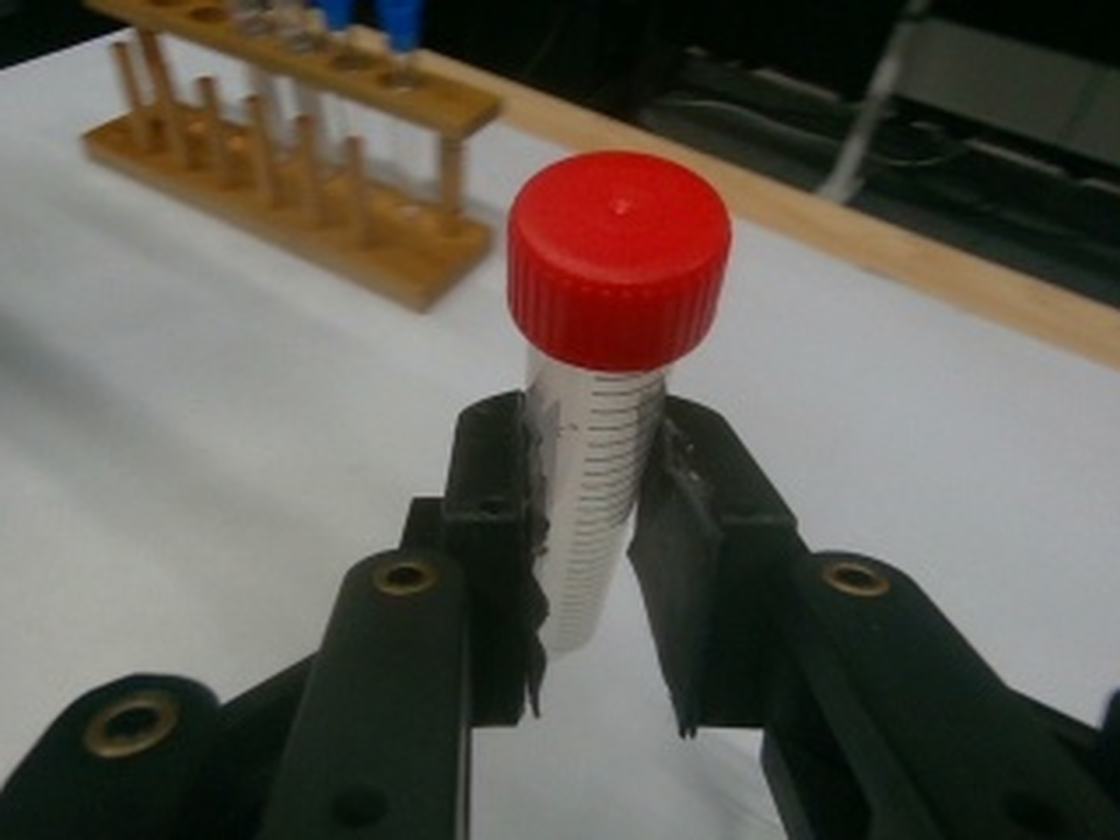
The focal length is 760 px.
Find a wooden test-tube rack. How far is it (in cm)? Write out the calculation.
Pixel: (400, 239)
Opposite edges: (252, 228), (315, 50)
Span in pixels = √((315 − 252)² + (228 − 50)²) = 189 px
True span ≈ 9.3 cm
Distance = focal length × true span ÷ span in pixels = 760 × 9.3 ÷ 189 = 37.4 cm
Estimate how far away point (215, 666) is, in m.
0.24
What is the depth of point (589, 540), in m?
0.10
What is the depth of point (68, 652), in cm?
24.4
